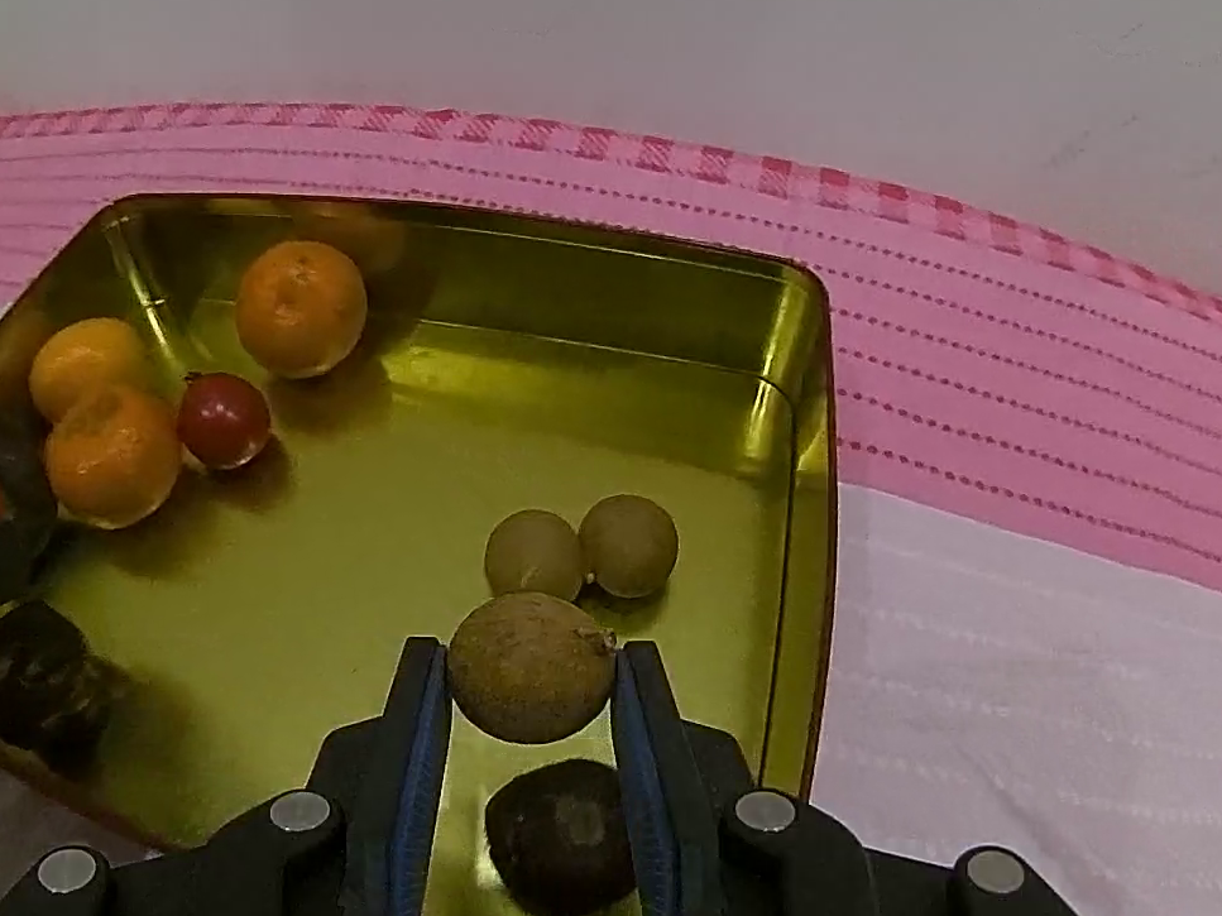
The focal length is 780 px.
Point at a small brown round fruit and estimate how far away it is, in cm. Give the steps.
Position in the image: (530, 665)
Endpoints: (455, 632), (603, 706)
Apparent size = sqrt((603 - 455)^2 + (706 - 632)^2) = 165 px
Physical size: about 2.4 cm
Distance = focal length * physical size / apparent size = 780 * 2.4 / 165 = 11.3 cm
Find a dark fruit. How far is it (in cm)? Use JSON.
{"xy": [557, 842], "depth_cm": 13.7}
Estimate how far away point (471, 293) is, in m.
0.239
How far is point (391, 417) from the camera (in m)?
0.233
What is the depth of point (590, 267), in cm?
21.7
